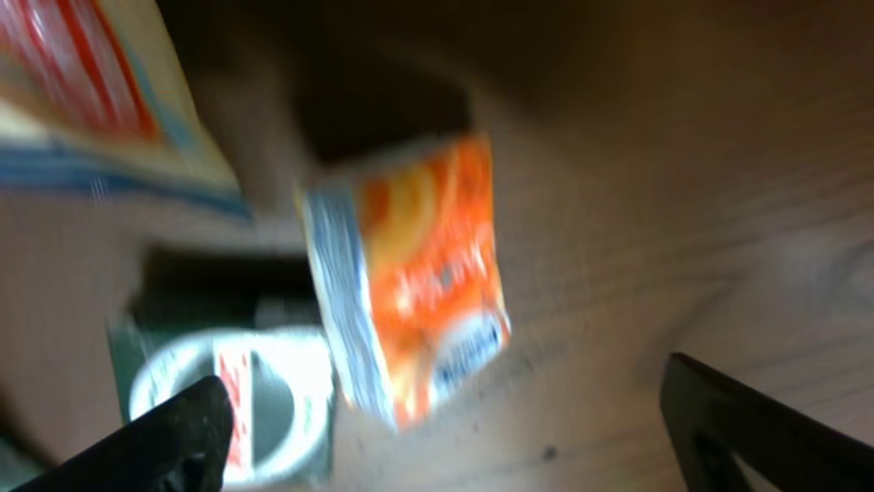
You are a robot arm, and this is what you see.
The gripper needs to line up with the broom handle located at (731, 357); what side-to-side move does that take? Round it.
No broom handle in this image.

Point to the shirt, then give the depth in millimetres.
Not in the image.

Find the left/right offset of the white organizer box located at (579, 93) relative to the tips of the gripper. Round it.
Not in frame.

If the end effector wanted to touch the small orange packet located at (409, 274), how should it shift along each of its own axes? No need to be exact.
Left 6 mm, then up 16 mm, then forward 30 mm.

